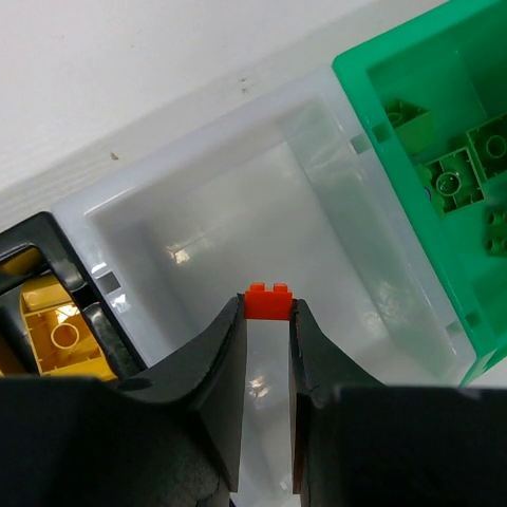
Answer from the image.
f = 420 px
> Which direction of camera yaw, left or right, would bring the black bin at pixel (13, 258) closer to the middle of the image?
left
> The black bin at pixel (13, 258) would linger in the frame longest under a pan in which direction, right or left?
left
